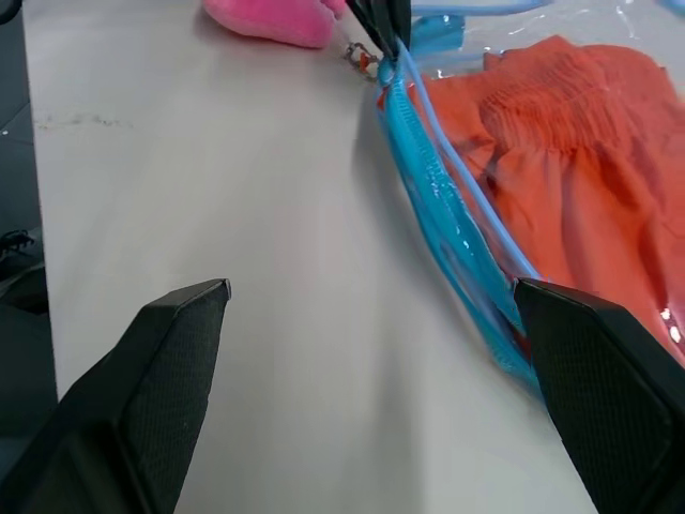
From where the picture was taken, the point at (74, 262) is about 17 cm away.
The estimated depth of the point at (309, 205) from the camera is 20 cm.
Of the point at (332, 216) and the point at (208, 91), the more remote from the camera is the point at (208, 91).
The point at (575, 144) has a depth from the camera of 21 cm.
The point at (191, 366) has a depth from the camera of 8 cm.
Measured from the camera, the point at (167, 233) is 19 cm away.
